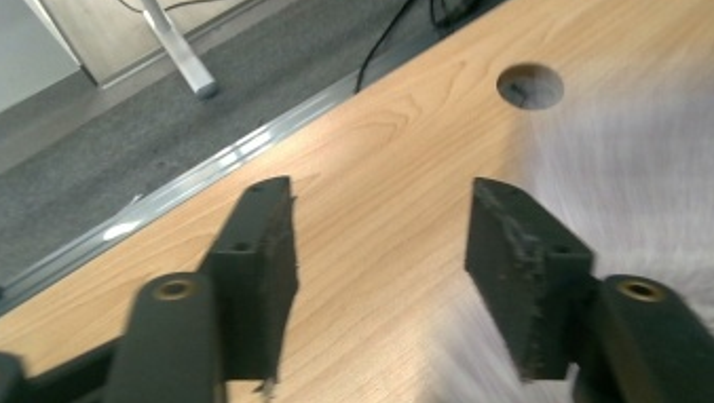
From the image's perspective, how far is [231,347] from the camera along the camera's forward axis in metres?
0.083

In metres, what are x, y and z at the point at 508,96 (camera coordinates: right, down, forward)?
(0.115, -0.080, 0.354)

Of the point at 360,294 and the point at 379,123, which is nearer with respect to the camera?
the point at 360,294

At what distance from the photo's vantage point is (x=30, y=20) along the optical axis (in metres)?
1.205

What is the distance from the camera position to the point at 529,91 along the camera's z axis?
1.160ft

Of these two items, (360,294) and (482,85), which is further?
(482,85)

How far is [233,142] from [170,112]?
0.798ft

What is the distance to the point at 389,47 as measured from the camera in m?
1.355

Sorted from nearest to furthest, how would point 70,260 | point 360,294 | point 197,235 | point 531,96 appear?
point 360,294, point 197,235, point 531,96, point 70,260

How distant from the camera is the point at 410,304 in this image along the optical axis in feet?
0.900

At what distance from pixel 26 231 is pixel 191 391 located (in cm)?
136.7

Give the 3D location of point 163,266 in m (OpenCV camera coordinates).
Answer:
(-0.133, 0.045, 0.312)

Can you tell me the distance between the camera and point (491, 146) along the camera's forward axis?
12.98 inches

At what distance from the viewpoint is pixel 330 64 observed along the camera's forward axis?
1.348 metres

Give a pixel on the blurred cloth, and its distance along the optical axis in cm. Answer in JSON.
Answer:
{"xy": [666, 180], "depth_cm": 28.9}

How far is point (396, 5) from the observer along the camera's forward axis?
4.798ft

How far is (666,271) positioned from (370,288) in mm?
172

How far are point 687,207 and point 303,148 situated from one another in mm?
257
